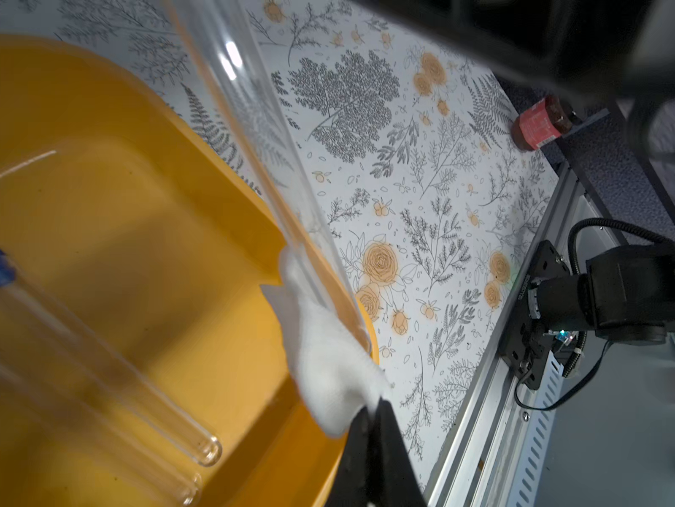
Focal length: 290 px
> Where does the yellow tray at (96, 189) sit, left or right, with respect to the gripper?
left
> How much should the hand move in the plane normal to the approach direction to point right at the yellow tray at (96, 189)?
left: 167 millimeters, up: 41 millimeters
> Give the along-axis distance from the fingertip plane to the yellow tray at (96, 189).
110 millimeters
